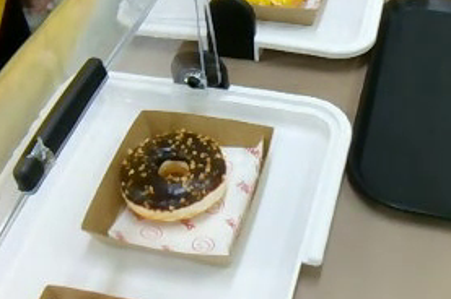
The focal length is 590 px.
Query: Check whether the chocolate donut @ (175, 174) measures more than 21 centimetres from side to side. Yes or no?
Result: No
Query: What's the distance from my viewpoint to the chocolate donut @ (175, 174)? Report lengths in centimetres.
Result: It's 49.2 centimetres away.
